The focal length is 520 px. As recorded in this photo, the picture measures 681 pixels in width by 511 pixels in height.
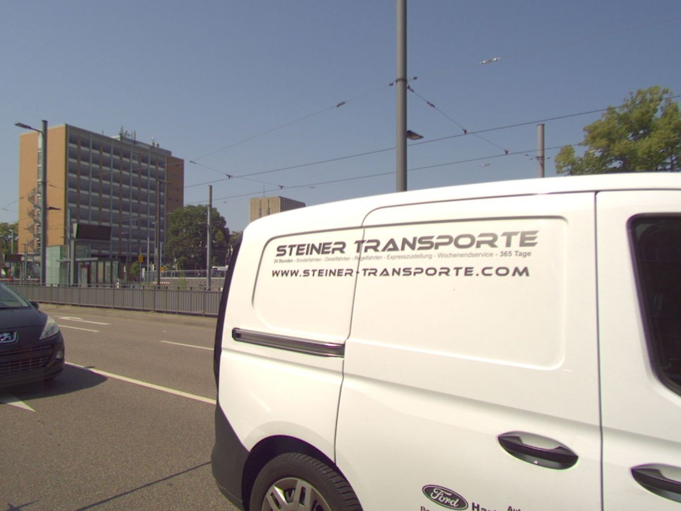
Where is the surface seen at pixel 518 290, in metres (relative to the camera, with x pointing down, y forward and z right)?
(0.11, 1.68, 0.55)

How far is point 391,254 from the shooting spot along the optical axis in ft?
6.83

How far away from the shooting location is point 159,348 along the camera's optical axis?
10.5 meters

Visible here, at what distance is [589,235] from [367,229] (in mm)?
864

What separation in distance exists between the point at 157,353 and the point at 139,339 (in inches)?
99.3

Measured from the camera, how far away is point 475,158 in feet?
6.37

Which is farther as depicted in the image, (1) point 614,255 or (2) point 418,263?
(2) point 418,263

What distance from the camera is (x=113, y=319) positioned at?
717 inches

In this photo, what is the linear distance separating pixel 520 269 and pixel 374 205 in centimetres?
73

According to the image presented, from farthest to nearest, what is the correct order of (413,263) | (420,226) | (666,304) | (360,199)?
1. (360,199)
2. (420,226)
3. (413,263)
4. (666,304)

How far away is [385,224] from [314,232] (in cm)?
40

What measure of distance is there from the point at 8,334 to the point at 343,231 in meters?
5.31

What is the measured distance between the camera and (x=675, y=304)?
1.53 m

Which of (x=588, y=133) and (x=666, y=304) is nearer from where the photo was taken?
(x=666, y=304)

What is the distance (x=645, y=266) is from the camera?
156 centimetres

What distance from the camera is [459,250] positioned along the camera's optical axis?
1.87 meters

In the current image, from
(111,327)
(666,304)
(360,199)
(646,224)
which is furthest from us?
(111,327)

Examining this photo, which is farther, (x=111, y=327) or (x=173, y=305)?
(x=173, y=305)

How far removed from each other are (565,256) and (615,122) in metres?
0.42

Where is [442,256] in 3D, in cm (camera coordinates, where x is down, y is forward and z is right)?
(0, 190, 36)

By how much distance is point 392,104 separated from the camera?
7.03 ft

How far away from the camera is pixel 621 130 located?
1694 mm

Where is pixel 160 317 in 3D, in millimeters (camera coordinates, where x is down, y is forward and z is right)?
(2062, 17361, -6197)
